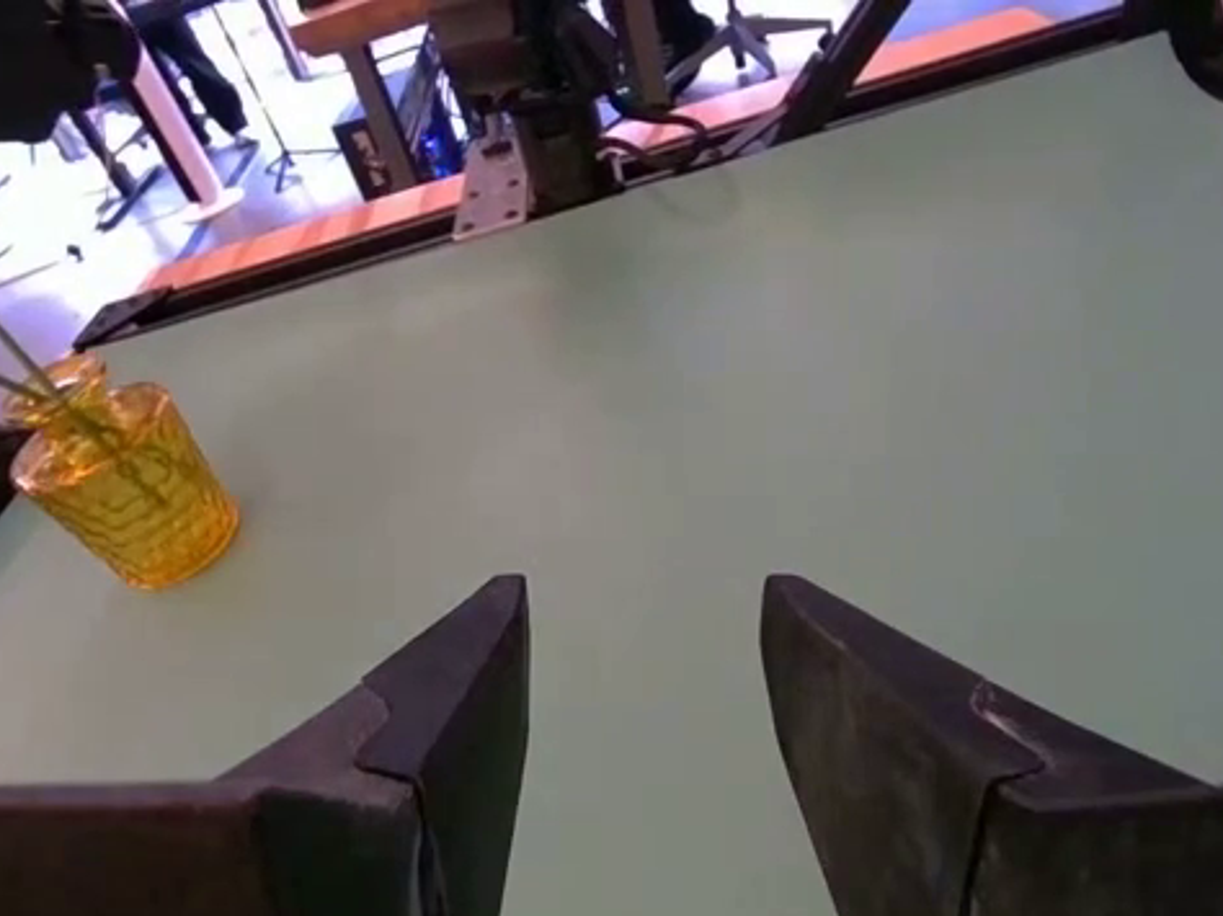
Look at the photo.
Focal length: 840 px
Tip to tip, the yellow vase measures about 0.098m.
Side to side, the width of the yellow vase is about 0.069m.
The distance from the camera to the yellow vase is 0.349m.
